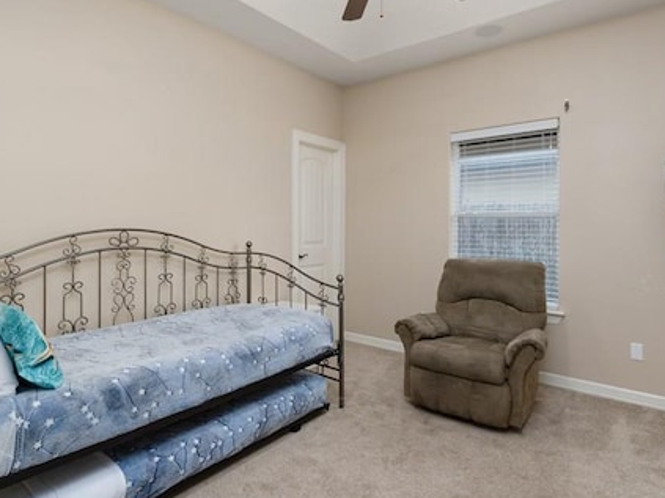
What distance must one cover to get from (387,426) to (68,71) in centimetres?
288

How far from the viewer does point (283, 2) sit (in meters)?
3.12

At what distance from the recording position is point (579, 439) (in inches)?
103

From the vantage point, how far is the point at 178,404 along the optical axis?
2.04 meters

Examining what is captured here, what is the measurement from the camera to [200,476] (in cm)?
230

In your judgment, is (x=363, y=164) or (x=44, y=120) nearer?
(x=44, y=120)

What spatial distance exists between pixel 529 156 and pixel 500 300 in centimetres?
127

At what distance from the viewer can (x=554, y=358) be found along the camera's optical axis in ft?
11.3

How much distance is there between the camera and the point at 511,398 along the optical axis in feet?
8.65

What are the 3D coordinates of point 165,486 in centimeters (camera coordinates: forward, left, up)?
(205, 74, -105)

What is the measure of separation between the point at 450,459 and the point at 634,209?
214 centimetres

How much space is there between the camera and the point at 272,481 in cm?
225

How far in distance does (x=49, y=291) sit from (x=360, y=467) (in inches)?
78.3

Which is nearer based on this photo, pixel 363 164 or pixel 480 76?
pixel 480 76

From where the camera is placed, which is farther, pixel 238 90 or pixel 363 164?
pixel 363 164

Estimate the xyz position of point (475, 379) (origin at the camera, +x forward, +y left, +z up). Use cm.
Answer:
(272, -88, -79)

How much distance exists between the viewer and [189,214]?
328 cm

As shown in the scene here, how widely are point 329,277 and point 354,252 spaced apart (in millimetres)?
378

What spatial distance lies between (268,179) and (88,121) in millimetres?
1510

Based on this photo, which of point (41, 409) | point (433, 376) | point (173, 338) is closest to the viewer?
point (41, 409)

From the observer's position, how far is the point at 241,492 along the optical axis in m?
2.17

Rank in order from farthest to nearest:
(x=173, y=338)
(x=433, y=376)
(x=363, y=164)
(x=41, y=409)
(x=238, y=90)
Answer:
(x=363, y=164), (x=238, y=90), (x=433, y=376), (x=173, y=338), (x=41, y=409)

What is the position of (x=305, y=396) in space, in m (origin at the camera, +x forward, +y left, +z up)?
(2.77, 0.16, -0.90)
